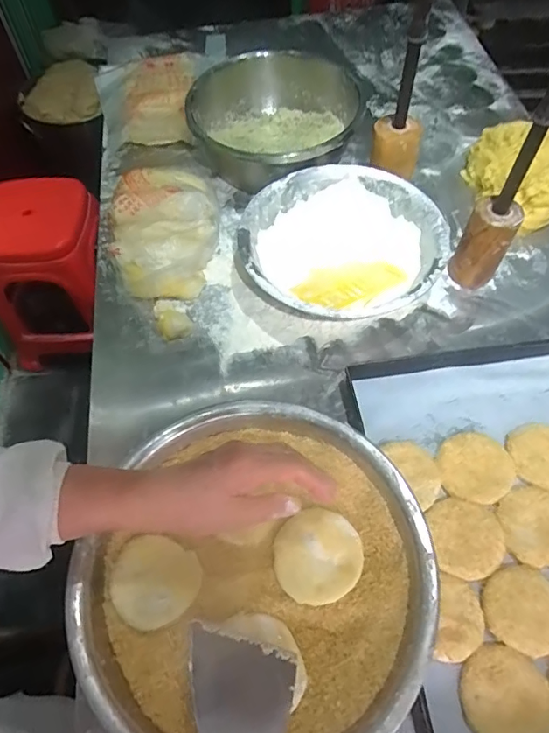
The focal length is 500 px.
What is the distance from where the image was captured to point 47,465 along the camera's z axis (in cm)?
37.4

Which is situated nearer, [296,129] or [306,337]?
[306,337]

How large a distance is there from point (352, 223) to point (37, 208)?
0.955 m

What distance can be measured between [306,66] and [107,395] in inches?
25.82

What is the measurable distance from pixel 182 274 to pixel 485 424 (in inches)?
17.90

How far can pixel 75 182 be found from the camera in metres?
1.400

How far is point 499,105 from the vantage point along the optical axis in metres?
0.955

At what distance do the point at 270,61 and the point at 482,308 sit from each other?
0.547 meters

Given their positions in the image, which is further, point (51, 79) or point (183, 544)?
point (51, 79)

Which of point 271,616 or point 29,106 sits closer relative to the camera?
point 271,616

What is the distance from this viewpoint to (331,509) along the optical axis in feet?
1.680

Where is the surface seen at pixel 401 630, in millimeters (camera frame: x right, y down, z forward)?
(113, 235, 443)

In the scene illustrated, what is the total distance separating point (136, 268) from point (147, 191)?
5.21 inches

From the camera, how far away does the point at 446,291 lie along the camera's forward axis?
2.400 ft

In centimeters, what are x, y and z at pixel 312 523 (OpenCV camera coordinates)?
(3.8, 15.6, 49.5)

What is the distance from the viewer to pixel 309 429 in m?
0.541

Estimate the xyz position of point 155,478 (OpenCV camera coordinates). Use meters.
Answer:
(-0.093, 0.088, 0.390)

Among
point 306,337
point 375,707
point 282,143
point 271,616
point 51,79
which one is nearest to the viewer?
point 375,707

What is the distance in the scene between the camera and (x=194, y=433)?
0.535 m

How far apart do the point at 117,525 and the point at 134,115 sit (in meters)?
0.781

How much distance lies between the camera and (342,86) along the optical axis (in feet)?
2.836

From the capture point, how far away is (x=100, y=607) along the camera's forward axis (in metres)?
0.473

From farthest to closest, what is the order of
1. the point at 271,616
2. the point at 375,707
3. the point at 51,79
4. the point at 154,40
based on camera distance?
1. the point at 51,79
2. the point at 154,40
3. the point at 271,616
4. the point at 375,707
